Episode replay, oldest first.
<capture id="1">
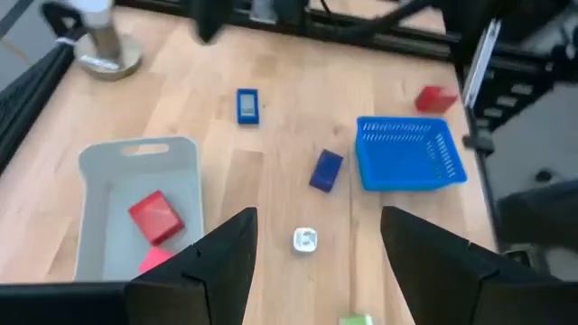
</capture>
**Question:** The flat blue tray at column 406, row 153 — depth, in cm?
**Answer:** 50.0 centimetres.

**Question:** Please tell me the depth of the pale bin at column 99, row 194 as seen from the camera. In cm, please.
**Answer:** 37.3 centimetres.

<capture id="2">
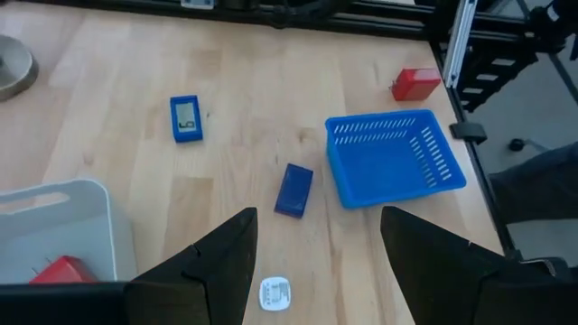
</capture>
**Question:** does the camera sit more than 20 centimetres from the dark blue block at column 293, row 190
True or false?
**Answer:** True.

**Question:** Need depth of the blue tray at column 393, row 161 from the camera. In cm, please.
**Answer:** 40.9 centimetres.

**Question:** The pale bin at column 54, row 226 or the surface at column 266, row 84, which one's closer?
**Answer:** The pale bin at column 54, row 226.

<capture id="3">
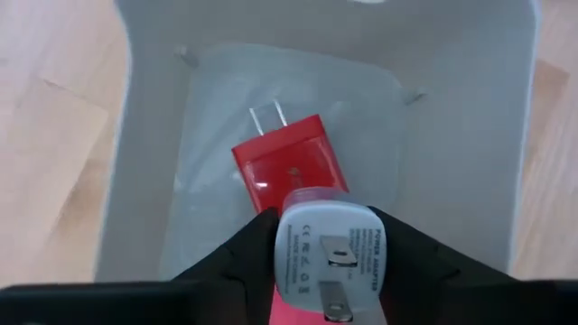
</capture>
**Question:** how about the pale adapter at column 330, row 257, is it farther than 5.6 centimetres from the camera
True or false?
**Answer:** True.

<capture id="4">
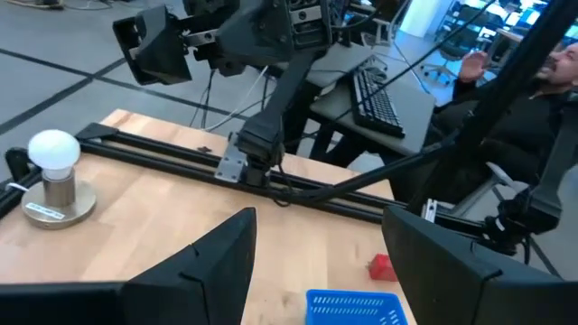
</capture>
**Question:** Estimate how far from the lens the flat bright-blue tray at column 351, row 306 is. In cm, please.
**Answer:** 46.0 centimetres.

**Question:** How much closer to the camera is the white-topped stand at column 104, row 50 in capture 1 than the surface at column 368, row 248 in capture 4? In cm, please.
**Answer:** 13.6 centimetres.

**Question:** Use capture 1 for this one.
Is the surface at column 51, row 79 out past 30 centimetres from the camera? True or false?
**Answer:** True.

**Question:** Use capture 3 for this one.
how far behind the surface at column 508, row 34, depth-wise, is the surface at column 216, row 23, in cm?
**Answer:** 4.4 centimetres.

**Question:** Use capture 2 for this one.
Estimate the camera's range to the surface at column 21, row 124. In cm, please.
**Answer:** 35.5 centimetres.

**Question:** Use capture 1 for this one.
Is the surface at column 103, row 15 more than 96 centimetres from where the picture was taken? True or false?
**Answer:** False.

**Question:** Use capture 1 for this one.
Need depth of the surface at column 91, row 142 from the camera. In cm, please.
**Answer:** 43.6 centimetres.

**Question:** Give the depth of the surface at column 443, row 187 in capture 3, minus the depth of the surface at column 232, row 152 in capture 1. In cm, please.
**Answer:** -33.6 centimetres.

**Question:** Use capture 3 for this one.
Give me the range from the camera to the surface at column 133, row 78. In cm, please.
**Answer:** 11.0 centimetres.

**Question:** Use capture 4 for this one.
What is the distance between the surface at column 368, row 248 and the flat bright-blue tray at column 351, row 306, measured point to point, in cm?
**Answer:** 16.5 centimetres.

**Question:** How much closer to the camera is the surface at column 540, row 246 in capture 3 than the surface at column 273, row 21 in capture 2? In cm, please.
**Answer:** 31.9 centimetres.

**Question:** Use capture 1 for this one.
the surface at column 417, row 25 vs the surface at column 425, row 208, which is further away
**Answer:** The surface at column 417, row 25.

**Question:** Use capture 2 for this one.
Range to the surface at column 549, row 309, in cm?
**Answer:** 4.4 centimetres.

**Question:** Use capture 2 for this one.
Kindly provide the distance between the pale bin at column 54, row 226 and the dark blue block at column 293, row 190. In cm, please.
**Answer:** 25.8 centimetres.

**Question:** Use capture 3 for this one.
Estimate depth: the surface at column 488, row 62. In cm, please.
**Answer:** 10.6 centimetres.

